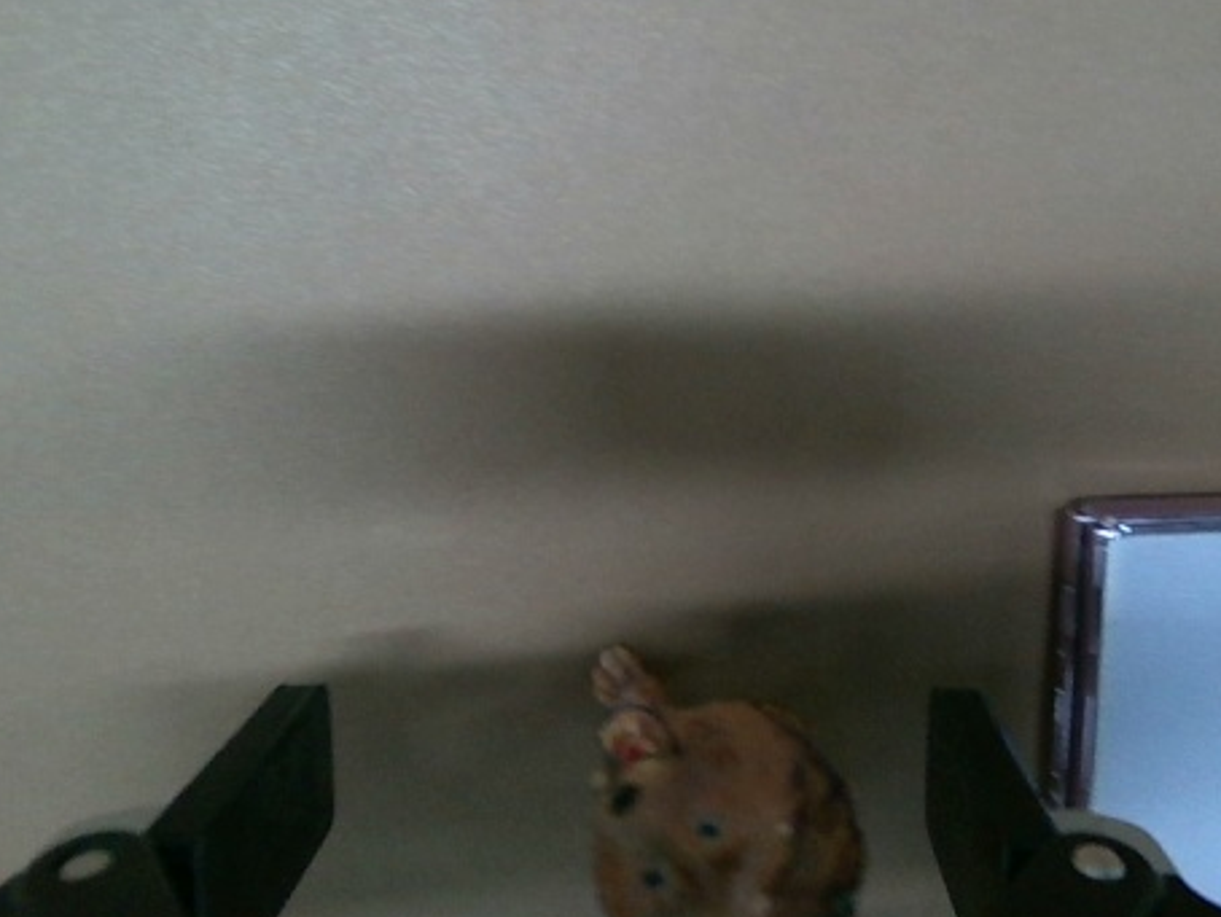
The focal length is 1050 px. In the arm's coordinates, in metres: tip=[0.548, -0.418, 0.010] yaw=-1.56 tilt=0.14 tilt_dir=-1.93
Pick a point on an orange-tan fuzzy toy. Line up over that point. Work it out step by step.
Orange-tan fuzzy toy: at (727, 840)
Where the gripper would land: (631, 715)
Offset right in the image ≈ 0.012 m
Offset up in the image ≈ -0.006 m
Image right, in the arm's axes = (cos(yaw), sin(yaw)) = (cos(-1.56), sin(-1.56)) = (0.011, -1.000)
Image up, in the arm's axes = (-sin(yaw), cos(yaw)) = (1.000, 0.011)
Move = offset right × image right + offset up × image up = 0.012 × (0.011, -1.000) + (-0.006) × (1.000, 0.011) = (-0.006, -0.012) m
New position = tip + move = (0.548, -0.418) + (-0.006, -0.012) = (0.542, -0.430) m
Length of the move = √((-0.006)² + (-0.012)²) = 0.013 m
Lined up before the move (within 0.02 m)? 0.013 < 0.02, so yes
